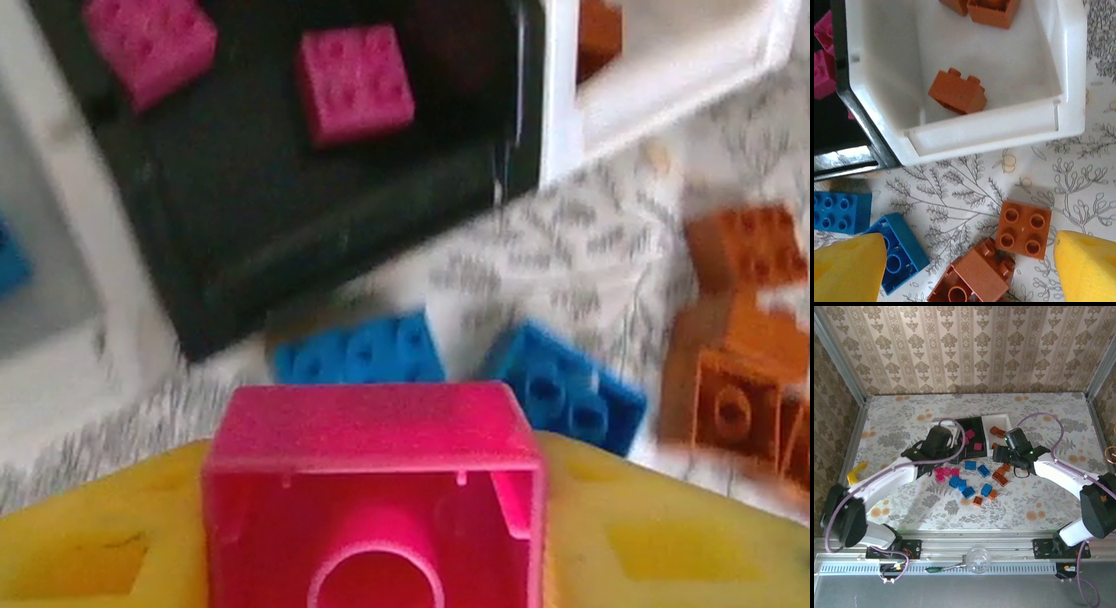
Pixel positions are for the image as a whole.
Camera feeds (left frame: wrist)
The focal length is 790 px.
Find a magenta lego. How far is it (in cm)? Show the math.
Pixel: (377, 504)
Edges: (207, 528), (543, 528)
Span in pixels = 543 - 207 = 336 px
Physical span ≈ 3.1 cm
Distance from the camera = focal length · physical span / span in pixels = 790 · 3.1 / 336 = 7.3 cm
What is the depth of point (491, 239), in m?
0.273
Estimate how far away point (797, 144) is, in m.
0.319
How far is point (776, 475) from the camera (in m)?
0.246
